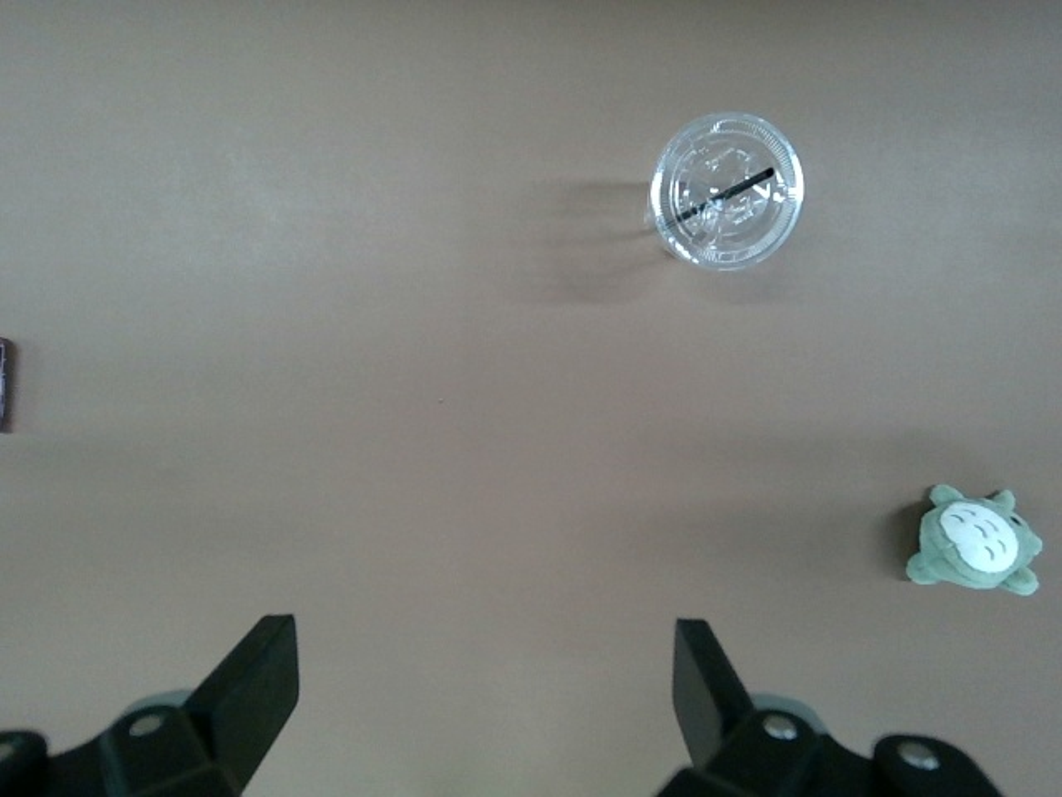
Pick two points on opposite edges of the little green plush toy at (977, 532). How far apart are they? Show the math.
Physical span ≈ 7.6 cm
Edge pixels: (971, 586), (981, 498)
Apparent span = sqrt((981 - 971)^2 + (586 - 498)^2) = 89 px
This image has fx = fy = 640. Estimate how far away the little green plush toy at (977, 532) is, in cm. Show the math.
Distance from the camera = focal length * physical span / apparent span = 640 * 7.6 / 89 = 54.7 cm
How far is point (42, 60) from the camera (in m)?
0.533
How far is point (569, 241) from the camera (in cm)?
55.4
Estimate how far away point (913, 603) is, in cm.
60.8
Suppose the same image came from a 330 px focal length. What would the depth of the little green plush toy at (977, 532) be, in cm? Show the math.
Distance from the camera = focal length * physical span / apparent span = 330 * 7.6 / 89 = 28.2 cm
